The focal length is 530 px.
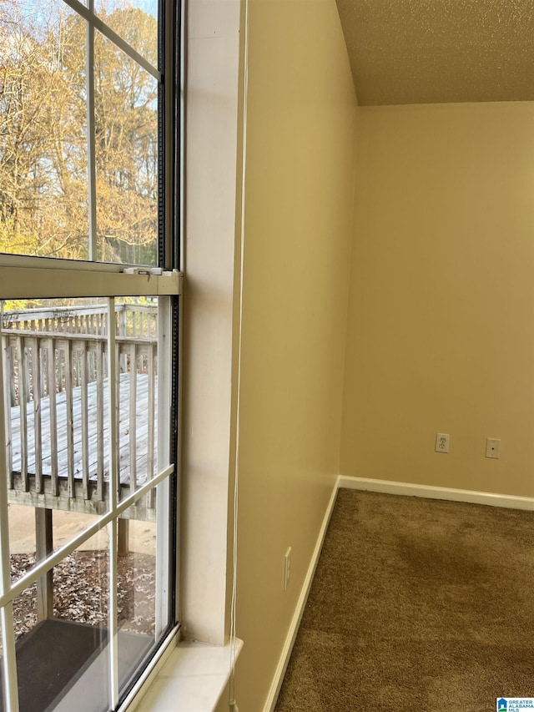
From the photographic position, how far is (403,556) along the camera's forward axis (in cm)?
241

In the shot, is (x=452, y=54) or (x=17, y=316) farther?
(x=452, y=54)

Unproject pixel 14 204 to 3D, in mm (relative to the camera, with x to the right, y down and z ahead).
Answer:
(-270, -162, 566)

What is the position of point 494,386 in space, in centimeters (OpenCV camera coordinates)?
(130, 17, 303)

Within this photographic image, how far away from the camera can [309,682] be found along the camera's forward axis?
5.33ft

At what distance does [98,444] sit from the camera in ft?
2.52

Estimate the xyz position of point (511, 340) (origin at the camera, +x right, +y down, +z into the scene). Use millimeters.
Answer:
(1378, -89, 2973)

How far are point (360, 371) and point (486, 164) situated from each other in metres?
1.34

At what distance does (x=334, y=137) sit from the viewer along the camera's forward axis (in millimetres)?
2125

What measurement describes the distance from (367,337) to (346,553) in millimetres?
1272

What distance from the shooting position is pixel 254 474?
1166 mm

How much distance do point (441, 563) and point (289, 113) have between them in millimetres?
1995

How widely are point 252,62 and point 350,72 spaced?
5.95 ft

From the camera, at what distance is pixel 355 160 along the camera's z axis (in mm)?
3029

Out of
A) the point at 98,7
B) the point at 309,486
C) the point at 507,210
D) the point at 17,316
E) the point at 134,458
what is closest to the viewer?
the point at 17,316

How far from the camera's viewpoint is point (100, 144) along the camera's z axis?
2.31ft

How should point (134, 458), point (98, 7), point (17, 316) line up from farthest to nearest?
point (134, 458) → point (98, 7) → point (17, 316)

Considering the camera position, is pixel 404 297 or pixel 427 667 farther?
pixel 404 297

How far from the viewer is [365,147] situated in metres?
3.02

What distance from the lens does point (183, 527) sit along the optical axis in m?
1.01

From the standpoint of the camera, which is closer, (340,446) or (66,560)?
(66,560)

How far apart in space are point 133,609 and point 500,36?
2.41 m

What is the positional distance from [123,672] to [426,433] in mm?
2566
